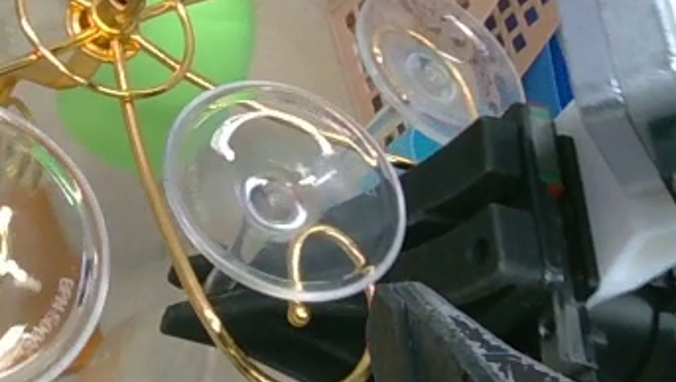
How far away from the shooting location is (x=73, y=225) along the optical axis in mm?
179

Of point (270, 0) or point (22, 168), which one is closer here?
point (22, 168)

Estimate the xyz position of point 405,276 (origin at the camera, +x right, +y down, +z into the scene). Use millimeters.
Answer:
(18, 24, 245)

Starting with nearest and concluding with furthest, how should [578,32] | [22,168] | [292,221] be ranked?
[22,168] → [578,32] → [292,221]

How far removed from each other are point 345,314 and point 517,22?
523 millimetres

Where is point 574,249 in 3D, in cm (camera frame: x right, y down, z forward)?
(6.1, 1.5, 23.0)

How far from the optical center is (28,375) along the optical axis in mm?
164

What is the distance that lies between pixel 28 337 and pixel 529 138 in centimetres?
14.4

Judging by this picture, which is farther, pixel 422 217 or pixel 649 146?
pixel 422 217

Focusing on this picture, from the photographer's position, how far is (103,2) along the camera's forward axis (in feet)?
0.788

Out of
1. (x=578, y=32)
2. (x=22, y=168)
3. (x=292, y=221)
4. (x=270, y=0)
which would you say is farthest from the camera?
(x=270, y=0)

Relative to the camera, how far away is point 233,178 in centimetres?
24.1

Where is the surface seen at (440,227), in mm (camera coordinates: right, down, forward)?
(28, 10, 248)

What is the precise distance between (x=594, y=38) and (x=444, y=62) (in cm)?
10.0

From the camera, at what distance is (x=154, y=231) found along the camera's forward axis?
59.7cm

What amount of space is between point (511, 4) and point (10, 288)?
637 mm

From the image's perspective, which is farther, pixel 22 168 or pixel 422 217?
pixel 422 217

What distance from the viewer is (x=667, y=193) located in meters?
0.202

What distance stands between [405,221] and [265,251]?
4.2 centimetres

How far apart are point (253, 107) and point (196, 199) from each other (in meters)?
0.034

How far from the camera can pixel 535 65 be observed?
722mm

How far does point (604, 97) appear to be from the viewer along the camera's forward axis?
189mm

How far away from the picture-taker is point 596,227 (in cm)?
22.8
